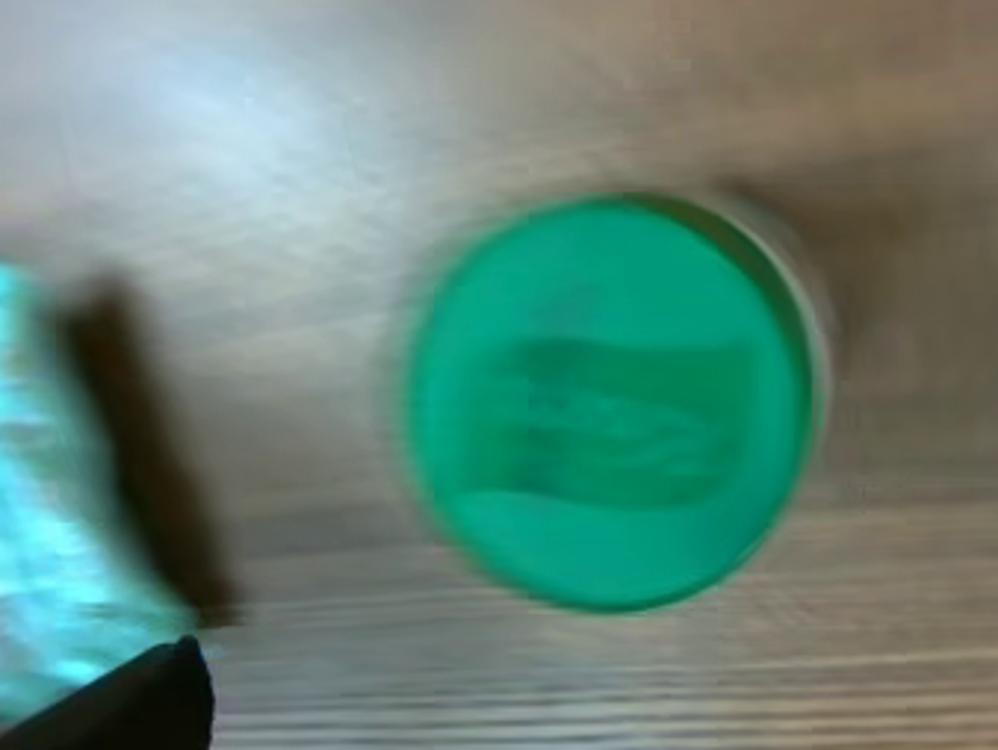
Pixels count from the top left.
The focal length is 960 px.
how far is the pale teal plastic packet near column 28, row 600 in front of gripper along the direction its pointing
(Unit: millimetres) 134 millimeters more.
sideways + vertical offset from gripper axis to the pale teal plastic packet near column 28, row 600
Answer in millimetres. Aligning the claw with the pale teal plastic packet near column 28, row 600 in the end effector's frame takes 161 millimeters left and 101 millimeters down.
